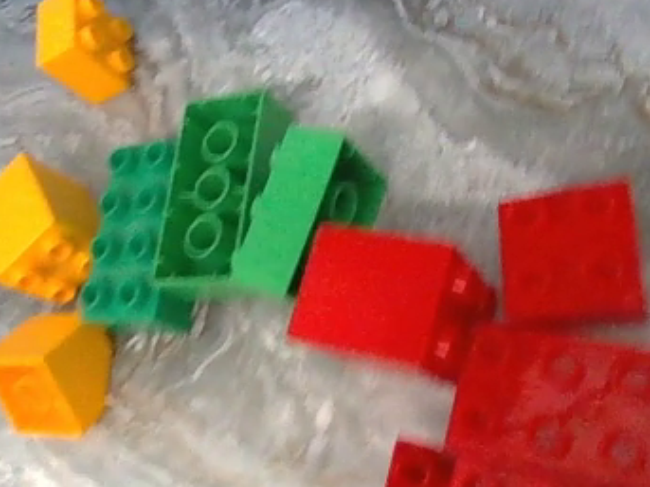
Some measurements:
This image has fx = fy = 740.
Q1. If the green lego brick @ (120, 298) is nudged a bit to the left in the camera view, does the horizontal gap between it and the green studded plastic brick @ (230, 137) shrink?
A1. no

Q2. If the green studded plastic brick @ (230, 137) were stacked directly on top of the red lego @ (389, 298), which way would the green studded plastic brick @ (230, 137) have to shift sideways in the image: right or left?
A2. right

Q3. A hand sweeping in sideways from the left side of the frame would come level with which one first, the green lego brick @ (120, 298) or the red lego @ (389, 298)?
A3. the green lego brick

